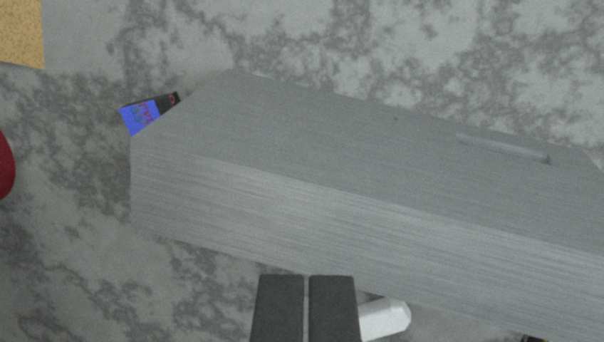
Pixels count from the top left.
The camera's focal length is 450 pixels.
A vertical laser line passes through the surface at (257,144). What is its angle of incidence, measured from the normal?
about 90°
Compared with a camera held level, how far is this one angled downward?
about 61°
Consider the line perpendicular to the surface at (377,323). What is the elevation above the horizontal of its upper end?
about 90°
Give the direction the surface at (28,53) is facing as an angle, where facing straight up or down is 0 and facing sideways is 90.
about 11°
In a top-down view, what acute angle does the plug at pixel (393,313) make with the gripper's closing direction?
about 32°
